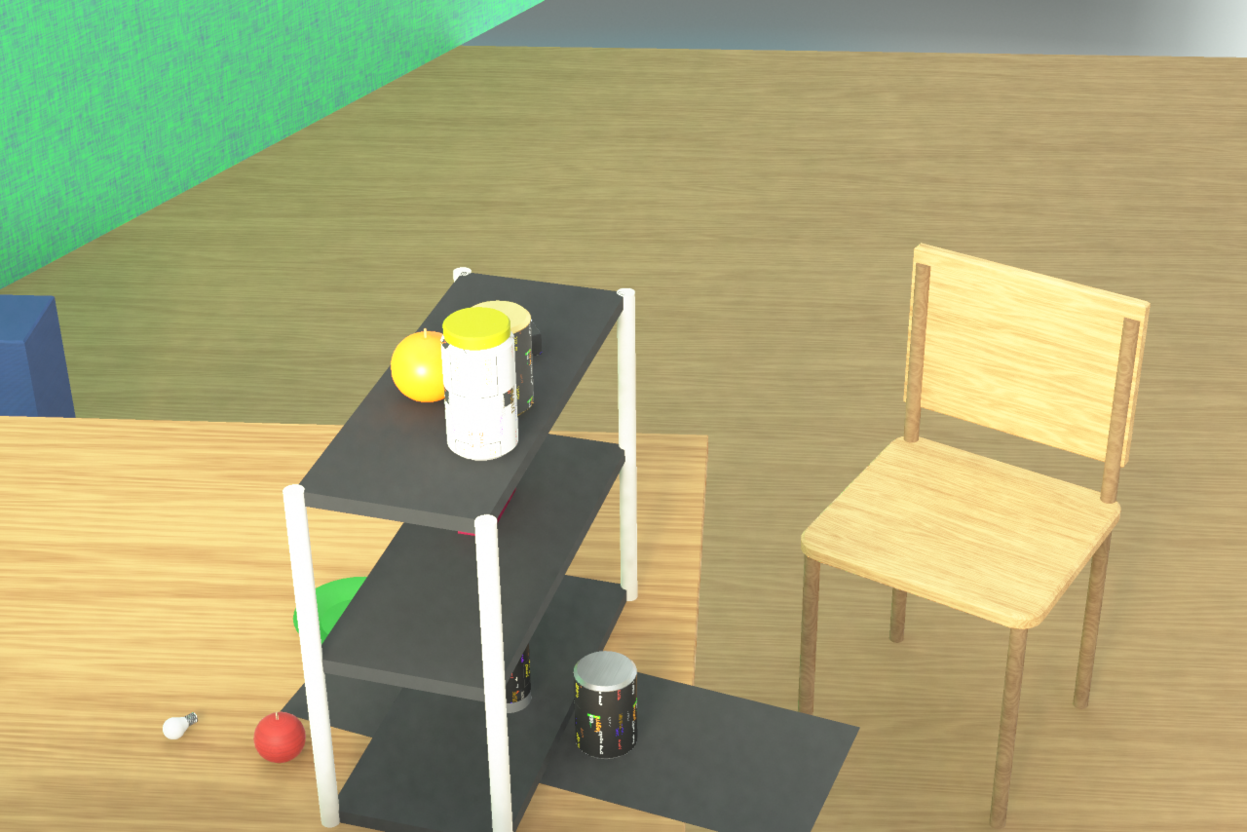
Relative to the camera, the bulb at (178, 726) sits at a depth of 2.46 meters.
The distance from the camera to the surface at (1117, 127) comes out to 6.11 meters.
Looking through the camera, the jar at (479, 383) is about 2.11 meters away.
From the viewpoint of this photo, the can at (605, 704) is 2.39 meters away.
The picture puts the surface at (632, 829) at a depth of 2.34 meters.
